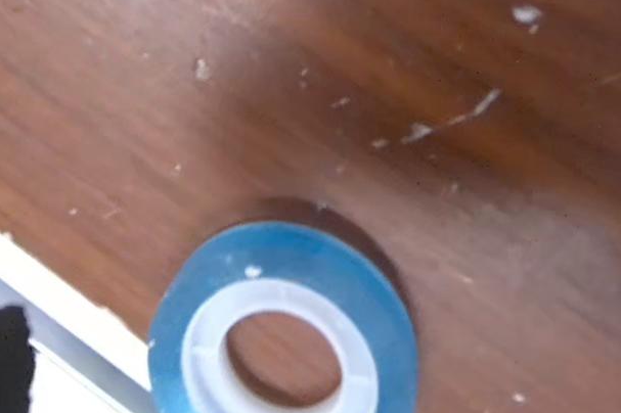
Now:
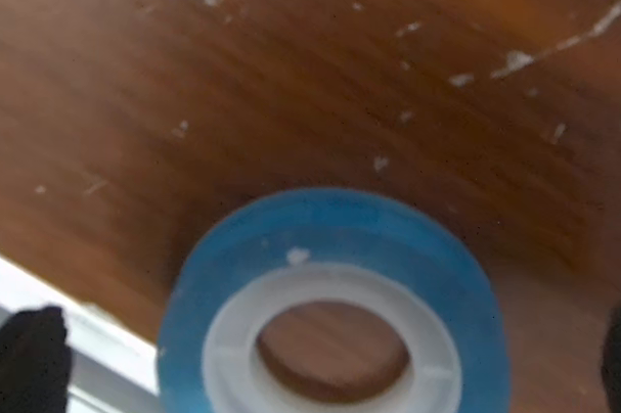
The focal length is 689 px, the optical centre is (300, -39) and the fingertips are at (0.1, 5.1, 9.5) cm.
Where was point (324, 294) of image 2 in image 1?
[275, 307]
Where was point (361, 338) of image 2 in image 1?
[303, 347]
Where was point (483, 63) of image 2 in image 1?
[395, 132]
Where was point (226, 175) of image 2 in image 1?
[207, 208]
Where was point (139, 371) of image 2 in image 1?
[138, 366]
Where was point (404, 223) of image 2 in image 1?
[338, 255]
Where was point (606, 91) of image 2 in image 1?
[487, 158]
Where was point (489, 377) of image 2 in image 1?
[400, 388]
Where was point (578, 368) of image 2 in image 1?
[480, 389]
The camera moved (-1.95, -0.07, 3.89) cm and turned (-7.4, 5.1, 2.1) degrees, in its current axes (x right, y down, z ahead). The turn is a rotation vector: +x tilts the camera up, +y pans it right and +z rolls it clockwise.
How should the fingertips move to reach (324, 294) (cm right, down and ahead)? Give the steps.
In image 1: (275, 307)
Lens distortion: small
With the camera's turn undone = (275, 307) rotated by (7.4, -5.1, -2.1) degrees = (227, 205)
Disparity in x = 227 - 324 = -97 px
Pixels from centre = 227 - 300 = -73 px
Depth = (focal length · move right - pixels from centre · move ahead) / disparity = (689 · (-1.95) - (-73) · 3.89) / (-97) = (-1343.55 - (-283.97)) / (-97) = -1059.58 / (-97) = 10.9 cm
Right of the camera ≈ 0.4 cm
Down from the camera ≈ 4.9 cm
From the fingertips = (right, down, depth) - fingertips = (0.4, 4.9, 10.9) - (0.1, 5.1, 9.5) = (0.3, -0.2, 1.4) cm
Would closing now pinch that exact spot? maybe
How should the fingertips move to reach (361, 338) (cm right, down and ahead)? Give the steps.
In image 1: (303, 347)
Lens distortion: small
With the camera's turn undone = (303, 347) rotated by (7.4, -5.1, -2.1) degrees = (255, 239)
Disparity in x = 255 - 361 = -106 px
Pixels from centre = 255 - 300 = -45 px
Depth = (focal length · move right - pixels from centre · move ahead) / disparity = (689 · (-1.95) - (-45) · 3.89) / (-106) = (-1343.55 - (-175.05)) / (-106) = -1168.5 / (-106) = 11.0 cm
Right of the camera ≈ 1.0 cm
Down from the camera ≈ 5.7 cm
From the fingertips = (right, down, depth) - fingertips = (1.0, 5.7, 11.0) - (0.1, 5.1, 9.5) = (0.9, 0.6, 1.5) cm
Would closing now pinch that exact spot? maybe
